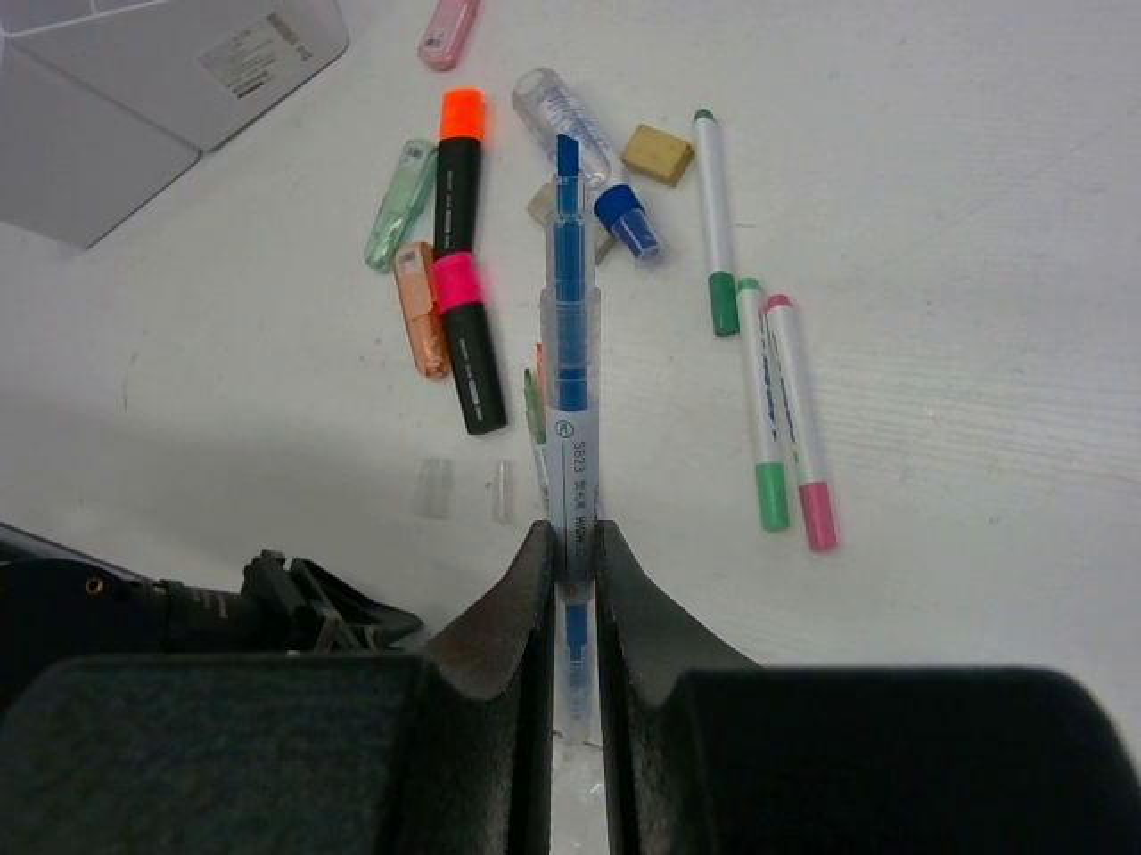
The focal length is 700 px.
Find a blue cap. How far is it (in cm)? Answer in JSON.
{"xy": [619, 209], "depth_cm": 35.8}
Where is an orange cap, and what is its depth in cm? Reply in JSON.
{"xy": [460, 120], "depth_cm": 41.6}
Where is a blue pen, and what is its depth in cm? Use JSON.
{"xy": [567, 303], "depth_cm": 11.4}
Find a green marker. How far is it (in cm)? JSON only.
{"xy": [706, 132], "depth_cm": 36.2}
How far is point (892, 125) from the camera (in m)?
0.336
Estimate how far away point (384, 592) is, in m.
0.407
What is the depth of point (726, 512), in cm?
33.9
